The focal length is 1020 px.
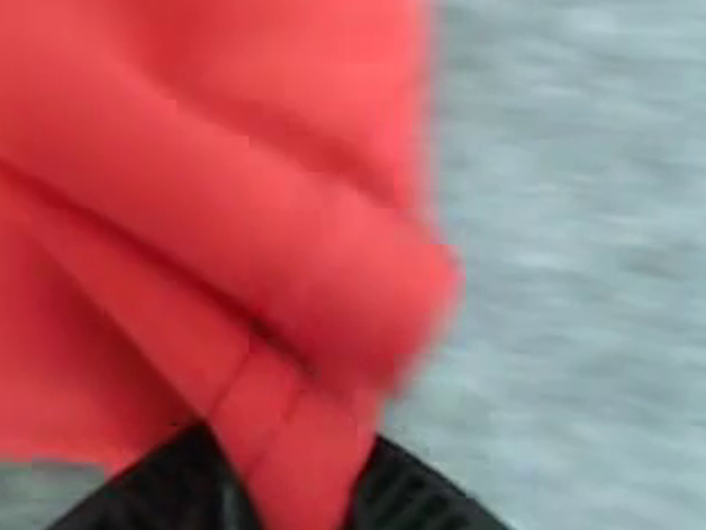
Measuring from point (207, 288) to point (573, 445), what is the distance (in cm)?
5.8

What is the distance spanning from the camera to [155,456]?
0.12 m

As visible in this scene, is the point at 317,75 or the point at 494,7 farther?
the point at 494,7

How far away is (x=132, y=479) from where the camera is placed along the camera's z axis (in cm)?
11.1

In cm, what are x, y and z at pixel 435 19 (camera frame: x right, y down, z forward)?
(1.3, -3.8, 15.5)

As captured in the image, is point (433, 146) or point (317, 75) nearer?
point (317, 75)

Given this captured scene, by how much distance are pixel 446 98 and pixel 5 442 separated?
0.08 m

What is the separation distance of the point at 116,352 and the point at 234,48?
1.63 inches

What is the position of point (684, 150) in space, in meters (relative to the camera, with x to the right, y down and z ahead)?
(0.049, -0.017, 0.149)

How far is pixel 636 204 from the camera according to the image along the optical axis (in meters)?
0.15

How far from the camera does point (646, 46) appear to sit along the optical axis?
0.15 metres

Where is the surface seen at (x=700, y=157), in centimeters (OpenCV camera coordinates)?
(5.1, -1.6, 14.8)

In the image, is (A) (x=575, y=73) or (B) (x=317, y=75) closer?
(B) (x=317, y=75)

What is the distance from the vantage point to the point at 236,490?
0.384ft

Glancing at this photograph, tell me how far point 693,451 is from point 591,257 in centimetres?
3.1

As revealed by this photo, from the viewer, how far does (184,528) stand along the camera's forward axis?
0.11 meters

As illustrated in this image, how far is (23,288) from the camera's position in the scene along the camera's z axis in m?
0.13

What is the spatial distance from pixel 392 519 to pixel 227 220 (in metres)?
0.04

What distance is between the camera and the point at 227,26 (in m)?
0.13

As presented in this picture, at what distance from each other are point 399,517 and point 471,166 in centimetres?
6.2

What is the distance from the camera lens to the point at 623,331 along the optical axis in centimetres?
14.8
